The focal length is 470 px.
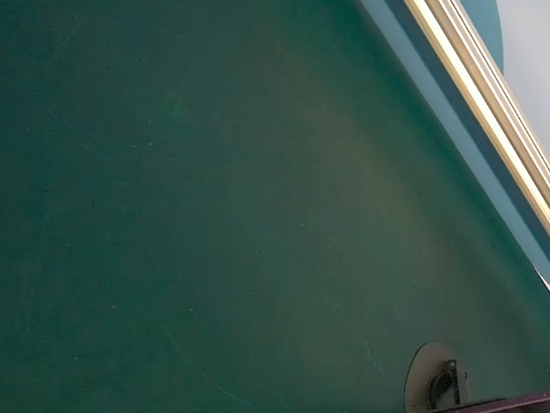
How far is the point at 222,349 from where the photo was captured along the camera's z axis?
0.991 feet

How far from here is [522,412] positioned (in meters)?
0.267

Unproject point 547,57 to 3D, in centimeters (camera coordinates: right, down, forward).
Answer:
(24.9, -12.8, 39.0)

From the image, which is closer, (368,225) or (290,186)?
(290,186)

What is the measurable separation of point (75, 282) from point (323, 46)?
0.264 metres

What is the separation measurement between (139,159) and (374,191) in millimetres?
187

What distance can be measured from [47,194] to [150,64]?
0.100m

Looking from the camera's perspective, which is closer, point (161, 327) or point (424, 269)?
point (161, 327)

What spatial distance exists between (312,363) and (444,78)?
30.1 cm

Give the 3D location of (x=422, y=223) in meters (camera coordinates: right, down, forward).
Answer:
(0.140, 0.016, 0.425)

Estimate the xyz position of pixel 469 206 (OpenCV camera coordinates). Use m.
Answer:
(0.210, 0.001, 0.471)

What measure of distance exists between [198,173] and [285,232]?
0.069 m

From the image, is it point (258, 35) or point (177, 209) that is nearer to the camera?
point (177, 209)

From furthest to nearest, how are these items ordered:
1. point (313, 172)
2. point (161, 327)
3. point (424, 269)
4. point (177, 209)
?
point (424, 269)
point (313, 172)
point (177, 209)
point (161, 327)

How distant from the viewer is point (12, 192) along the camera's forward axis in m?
0.278

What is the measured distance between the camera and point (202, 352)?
11.65 inches

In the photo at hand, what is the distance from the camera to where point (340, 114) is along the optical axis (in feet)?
1.344

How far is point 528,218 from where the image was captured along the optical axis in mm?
486

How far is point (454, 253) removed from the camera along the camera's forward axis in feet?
1.439

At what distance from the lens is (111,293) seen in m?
0.284

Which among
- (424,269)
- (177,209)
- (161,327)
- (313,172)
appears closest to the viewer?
(161,327)

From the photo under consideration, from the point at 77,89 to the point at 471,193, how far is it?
36.5 cm

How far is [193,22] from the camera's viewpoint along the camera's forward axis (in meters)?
0.361
